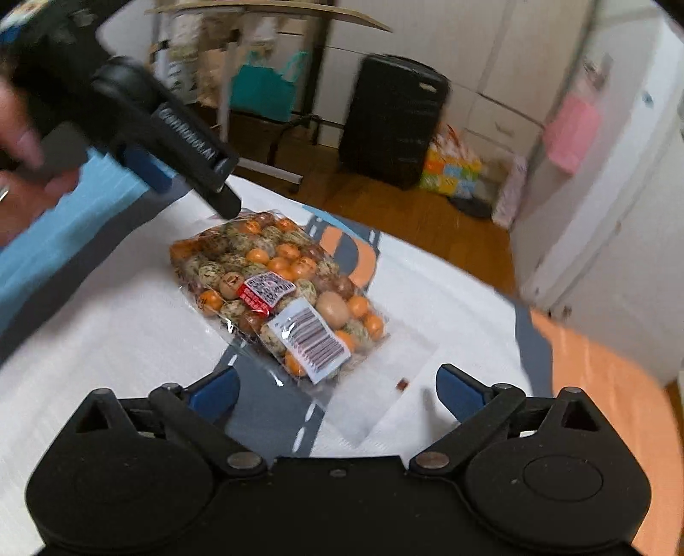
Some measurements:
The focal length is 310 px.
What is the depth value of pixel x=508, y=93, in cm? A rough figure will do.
105
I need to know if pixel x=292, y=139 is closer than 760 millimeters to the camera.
no
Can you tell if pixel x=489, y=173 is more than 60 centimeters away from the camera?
yes
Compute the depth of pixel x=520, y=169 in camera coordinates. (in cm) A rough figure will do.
116
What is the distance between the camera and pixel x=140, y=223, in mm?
235
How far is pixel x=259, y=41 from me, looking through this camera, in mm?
1133
